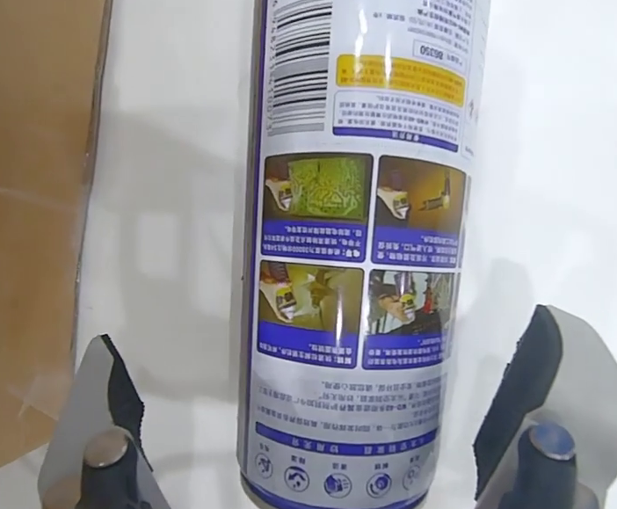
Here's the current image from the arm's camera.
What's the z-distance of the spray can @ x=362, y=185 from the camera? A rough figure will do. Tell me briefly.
10 cm from the camera.

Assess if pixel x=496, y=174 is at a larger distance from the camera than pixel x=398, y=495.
yes

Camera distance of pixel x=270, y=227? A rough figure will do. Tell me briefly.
Around 11 cm.

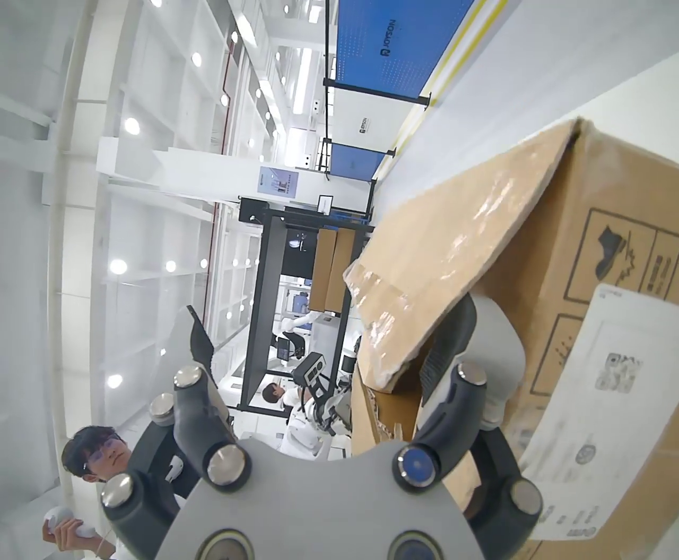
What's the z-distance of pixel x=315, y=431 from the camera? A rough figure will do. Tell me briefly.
51 cm from the camera.

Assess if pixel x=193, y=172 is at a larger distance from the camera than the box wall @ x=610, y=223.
yes

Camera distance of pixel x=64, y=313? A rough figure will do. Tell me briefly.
Around 317 cm.

